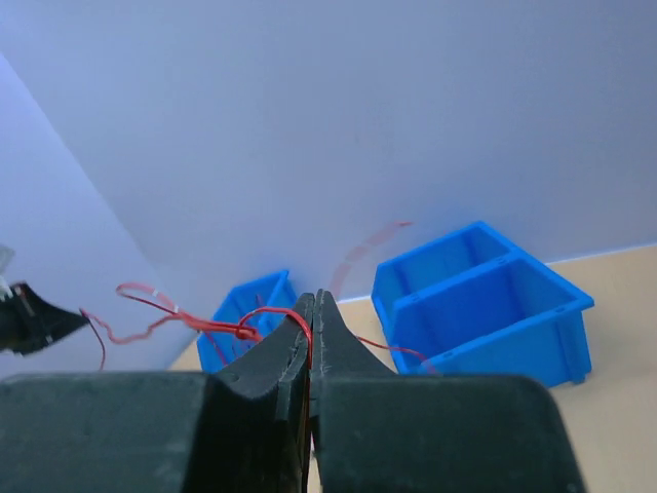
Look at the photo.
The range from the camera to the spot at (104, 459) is 3cm.
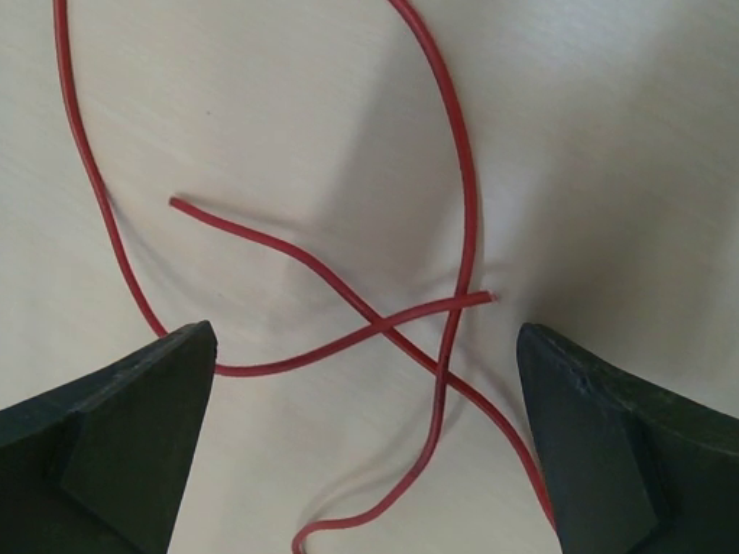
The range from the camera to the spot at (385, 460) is 19cm.
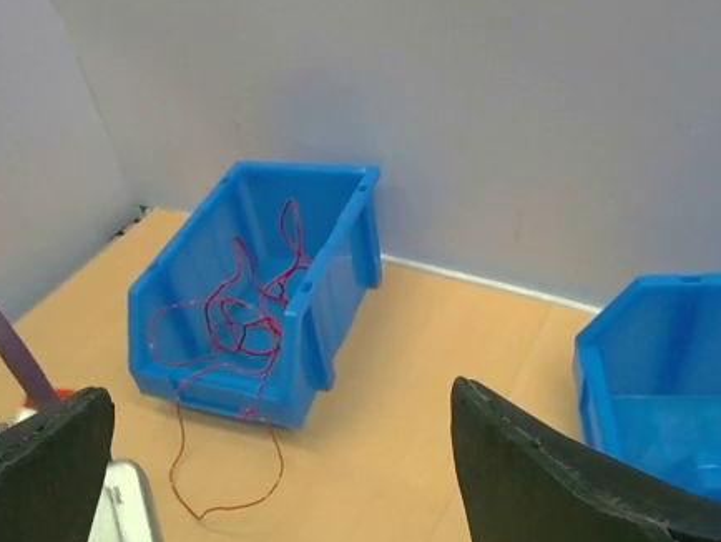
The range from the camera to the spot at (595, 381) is 46cm.
